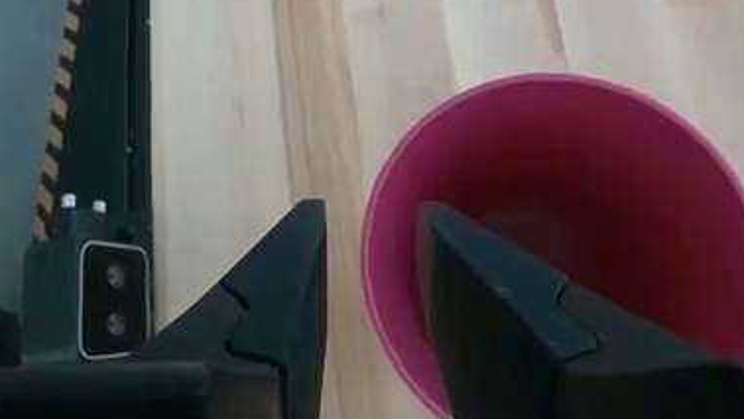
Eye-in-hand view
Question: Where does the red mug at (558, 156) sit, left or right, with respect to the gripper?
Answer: The answer is right.

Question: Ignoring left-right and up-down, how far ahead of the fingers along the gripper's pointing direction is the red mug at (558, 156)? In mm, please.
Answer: About 53mm.

